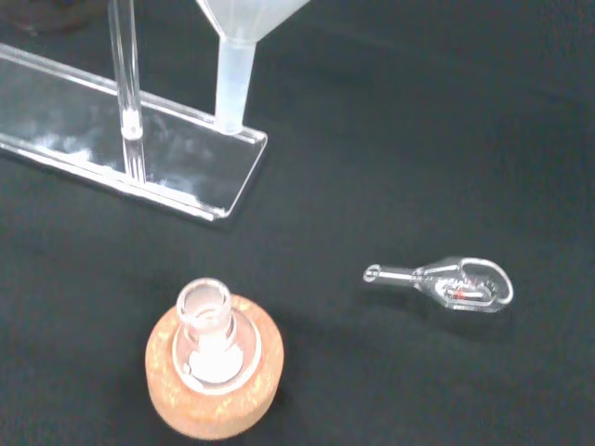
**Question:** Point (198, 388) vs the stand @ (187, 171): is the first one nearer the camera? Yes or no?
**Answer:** Yes.

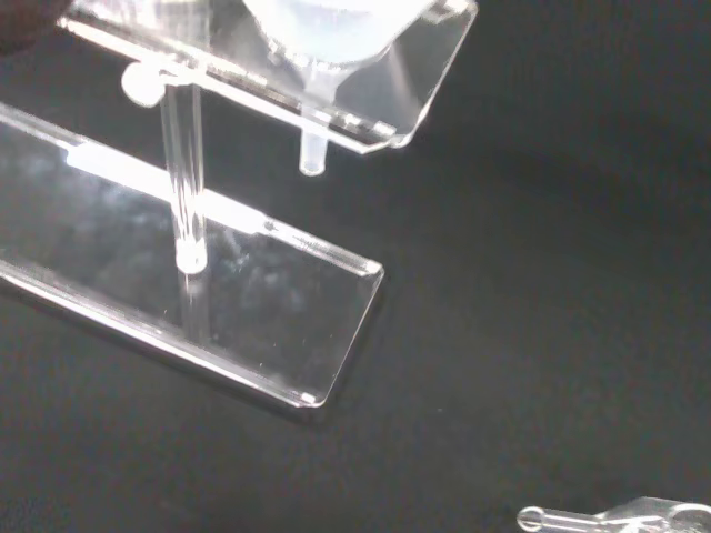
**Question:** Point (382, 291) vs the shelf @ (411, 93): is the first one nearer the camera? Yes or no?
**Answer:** No.

